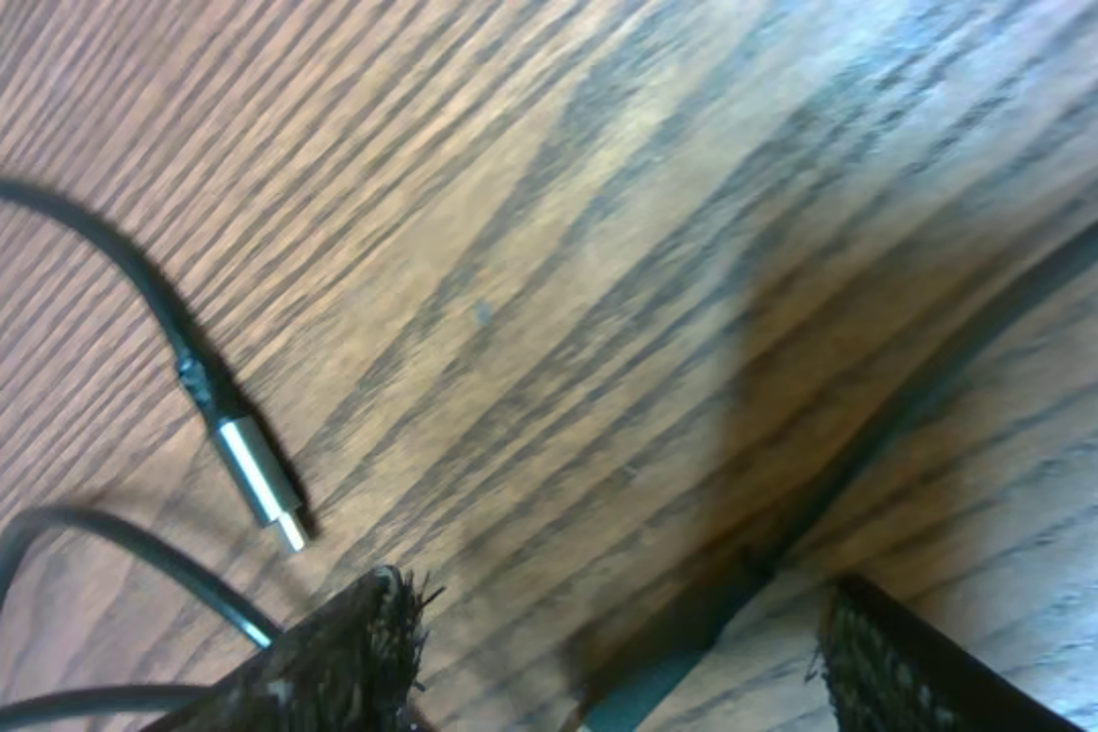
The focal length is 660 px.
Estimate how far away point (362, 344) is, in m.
0.12
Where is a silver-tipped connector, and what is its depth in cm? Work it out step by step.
Pixel: (267, 491)
Opposite edges: (227, 418), (300, 550)
Span in the image = √((300 − 227)² + (550 − 418)²) = 151 px
Physical span ≈ 2.9 cm
Depth = focal length × physical span / span in the image = 660 × 2.9 / 151 = 12.7 cm
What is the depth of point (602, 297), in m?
0.10
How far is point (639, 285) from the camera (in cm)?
10.1
